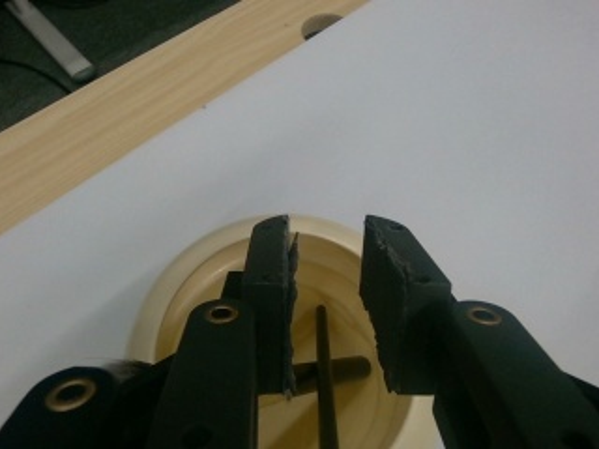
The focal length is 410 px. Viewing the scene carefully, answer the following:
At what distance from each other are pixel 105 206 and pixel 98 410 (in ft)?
0.722

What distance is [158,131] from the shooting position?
304mm

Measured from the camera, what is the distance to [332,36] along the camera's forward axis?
12.87 inches

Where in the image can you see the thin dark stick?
(326, 384)

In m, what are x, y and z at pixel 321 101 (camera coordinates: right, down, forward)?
(0.015, -0.089, 0.296)

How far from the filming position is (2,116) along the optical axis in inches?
43.02

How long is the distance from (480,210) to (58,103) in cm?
31.9

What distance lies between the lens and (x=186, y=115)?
1.026 feet

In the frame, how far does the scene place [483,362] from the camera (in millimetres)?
61

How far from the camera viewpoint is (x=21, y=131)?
299 millimetres

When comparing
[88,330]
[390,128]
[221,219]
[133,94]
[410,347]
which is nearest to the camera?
[410,347]

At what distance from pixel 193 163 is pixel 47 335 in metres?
0.131

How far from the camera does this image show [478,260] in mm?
246

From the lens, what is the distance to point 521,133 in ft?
0.956

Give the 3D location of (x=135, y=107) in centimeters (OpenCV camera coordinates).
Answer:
(-12.8, -9.1, 31.3)

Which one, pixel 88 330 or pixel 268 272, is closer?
pixel 268 272

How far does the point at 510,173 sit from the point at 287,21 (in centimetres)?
23.0

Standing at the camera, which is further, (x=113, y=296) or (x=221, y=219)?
(x=221, y=219)
